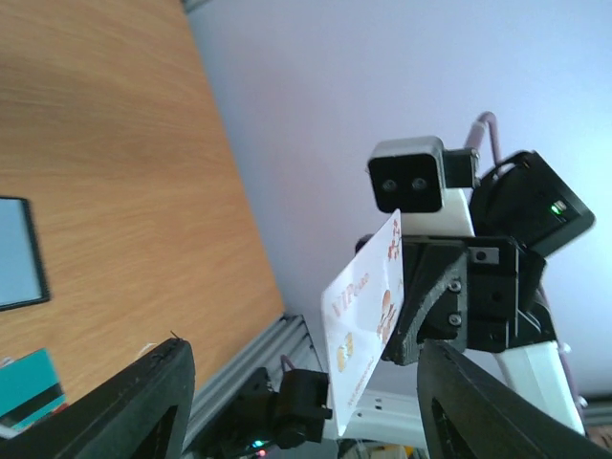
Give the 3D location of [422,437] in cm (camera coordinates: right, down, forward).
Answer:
(14.5, 25.6, 45.1)

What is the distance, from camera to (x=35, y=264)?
1.159 feet

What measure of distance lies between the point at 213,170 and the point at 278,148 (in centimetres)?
16.2

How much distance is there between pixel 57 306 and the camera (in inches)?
14.47

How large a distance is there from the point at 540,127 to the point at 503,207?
464 mm

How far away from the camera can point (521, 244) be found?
0.934 feet

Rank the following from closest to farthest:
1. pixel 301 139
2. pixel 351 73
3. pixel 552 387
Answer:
pixel 552 387
pixel 351 73
pixel 301 139

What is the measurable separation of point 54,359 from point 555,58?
811 mm

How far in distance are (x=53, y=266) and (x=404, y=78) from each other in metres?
0.632

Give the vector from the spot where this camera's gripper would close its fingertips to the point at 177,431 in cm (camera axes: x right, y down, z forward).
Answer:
(-3.1, 1.6, -0.5)

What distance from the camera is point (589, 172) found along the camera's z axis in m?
0.624

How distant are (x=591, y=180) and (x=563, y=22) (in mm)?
262

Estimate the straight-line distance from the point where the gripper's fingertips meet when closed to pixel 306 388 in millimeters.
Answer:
435

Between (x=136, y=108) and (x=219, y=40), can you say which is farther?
(x=219, y=40)

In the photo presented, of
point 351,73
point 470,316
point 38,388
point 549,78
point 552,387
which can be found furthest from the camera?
point 351,73

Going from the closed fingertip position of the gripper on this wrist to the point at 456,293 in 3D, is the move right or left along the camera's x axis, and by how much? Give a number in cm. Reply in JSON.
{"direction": "right", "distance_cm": 8.9}

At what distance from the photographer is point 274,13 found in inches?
29.83

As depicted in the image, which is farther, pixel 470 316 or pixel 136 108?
pixel 136 108

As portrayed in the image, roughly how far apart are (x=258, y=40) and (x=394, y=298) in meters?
0.749

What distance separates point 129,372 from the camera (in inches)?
2.89

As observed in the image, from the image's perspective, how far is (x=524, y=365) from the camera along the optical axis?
1.168ft

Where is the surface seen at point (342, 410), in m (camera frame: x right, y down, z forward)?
(0.013, 0.061, 0.123)

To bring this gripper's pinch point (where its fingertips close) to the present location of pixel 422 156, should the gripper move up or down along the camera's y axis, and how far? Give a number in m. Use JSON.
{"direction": "up", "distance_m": 0.074}

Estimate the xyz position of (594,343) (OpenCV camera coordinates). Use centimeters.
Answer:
(52.4, 21.1, 66.7)

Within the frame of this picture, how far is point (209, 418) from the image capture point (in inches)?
19.64

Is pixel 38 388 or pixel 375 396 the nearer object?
pixel 38 388

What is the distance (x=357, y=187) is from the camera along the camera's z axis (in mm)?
756
